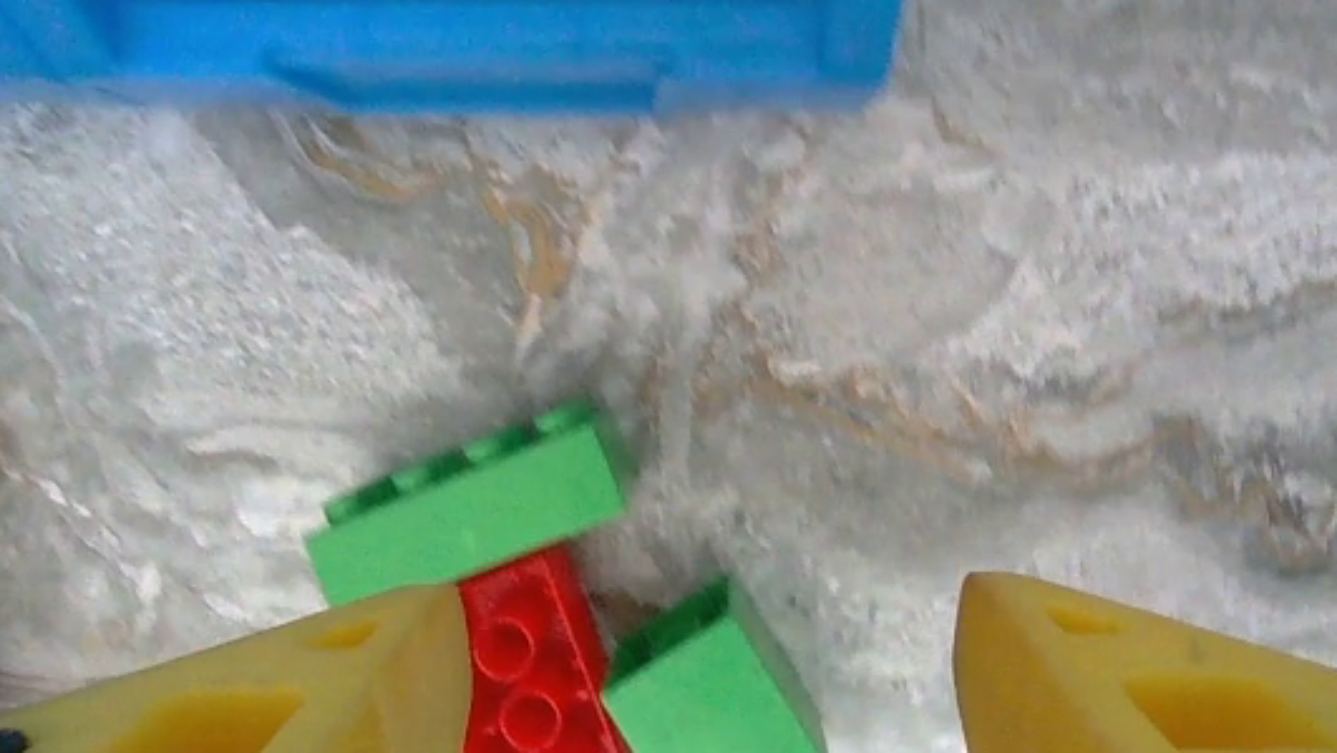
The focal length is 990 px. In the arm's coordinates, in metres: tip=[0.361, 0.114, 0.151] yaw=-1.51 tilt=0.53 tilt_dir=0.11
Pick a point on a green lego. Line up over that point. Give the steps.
Green lego: pixel (708, 701)
Spot straight below the gripper: (728, 458)
Offset right in the image ≈ -0.005 m
Offset up in the image ≈ -0.044 m
Image right, in the arm's axes = (cos(yaw), sin(yaw)) = (cos(-1.51), sin(-1.51)) = (0.061, -0.998)
Image up, in the arm's axes = (-sin(yaw), cos(yaw)) = (0.998, 0.061)
Move = offset right × image right + offset up × image up = -0.005 × (0.061, -0.998) + (-0.044) × (0.998, 0.061) = (-0.044, 0.002) m
New position = tip + move = (0.361, 0.114) + (-0.044, 0.002) = (0.317, 0.116) m
Length of the move = √((-0.044)² + 0.002²) = 0.044 m
Lined up already (within 0.02 m)? 0.044 ≥ 0.02, so no
